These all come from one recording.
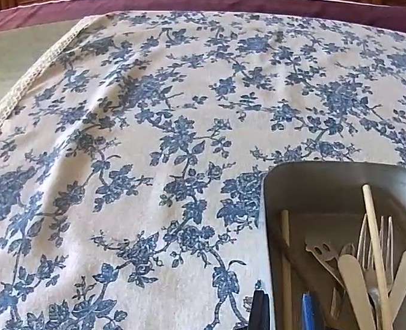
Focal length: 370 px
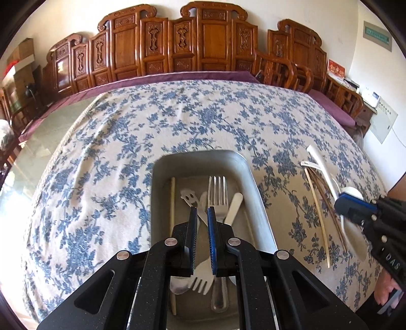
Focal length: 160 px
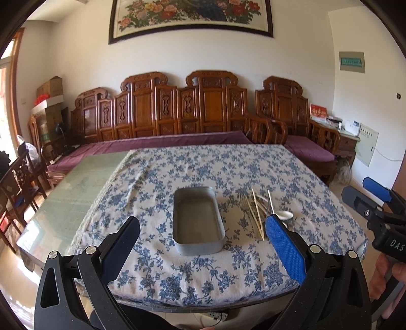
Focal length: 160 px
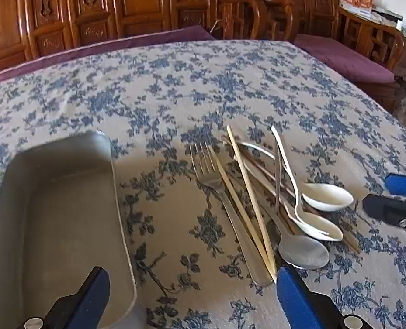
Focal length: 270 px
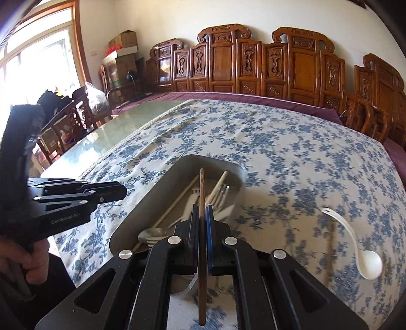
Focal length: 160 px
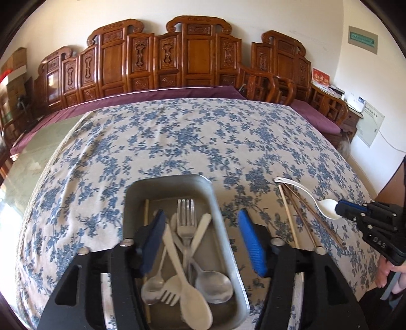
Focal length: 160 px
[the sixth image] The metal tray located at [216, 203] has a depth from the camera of 19.7 centimetres.
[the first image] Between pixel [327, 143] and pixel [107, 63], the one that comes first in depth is pixel [327, 143].
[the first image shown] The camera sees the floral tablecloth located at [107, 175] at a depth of 32.3 centimetres.
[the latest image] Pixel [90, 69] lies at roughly 84.4 centimetres from the camera.
